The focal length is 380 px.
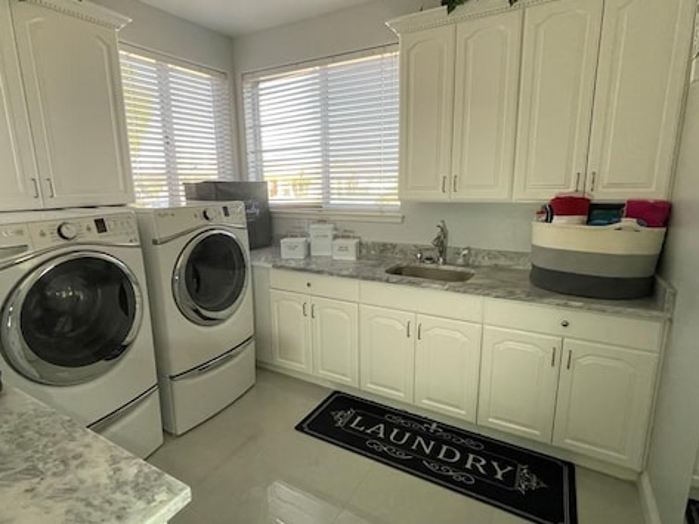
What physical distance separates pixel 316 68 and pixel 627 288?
8.03ft

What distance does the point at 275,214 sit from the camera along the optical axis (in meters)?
3.22

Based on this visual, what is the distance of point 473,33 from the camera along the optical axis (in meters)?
2.00

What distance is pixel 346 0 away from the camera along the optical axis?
8.23 ft

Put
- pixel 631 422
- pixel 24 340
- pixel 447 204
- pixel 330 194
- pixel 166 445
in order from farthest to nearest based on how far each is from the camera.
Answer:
pixel 330 194 → pixel 447 204 → pixel 166 445 → pixel 631 422 → pixel 24 340

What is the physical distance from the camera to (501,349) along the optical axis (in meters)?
1.95

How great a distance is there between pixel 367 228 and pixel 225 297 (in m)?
1.14

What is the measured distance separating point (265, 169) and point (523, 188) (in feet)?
6.87

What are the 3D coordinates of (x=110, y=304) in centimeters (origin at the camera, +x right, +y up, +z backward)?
(-113, -20, -176)

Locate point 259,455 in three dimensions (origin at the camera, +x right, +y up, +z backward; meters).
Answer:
(-0.48, -1.02, -2.00)

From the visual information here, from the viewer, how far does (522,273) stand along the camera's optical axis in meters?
2.28

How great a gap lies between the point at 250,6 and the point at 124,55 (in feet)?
2.99

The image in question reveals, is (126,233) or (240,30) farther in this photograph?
(240,30)

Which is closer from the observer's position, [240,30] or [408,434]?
[408,434]

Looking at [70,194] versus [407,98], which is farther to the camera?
[407,98]

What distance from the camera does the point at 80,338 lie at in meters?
1.67

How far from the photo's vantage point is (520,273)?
228 centimetres

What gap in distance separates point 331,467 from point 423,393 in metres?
0.65

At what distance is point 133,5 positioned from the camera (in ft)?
8.00

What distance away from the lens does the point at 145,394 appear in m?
1.93

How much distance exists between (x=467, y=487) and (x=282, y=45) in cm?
316

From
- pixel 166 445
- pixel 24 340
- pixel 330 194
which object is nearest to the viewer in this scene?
pixel 24 340

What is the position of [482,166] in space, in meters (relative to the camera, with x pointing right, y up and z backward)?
(0.74, 0.54, -2.12)
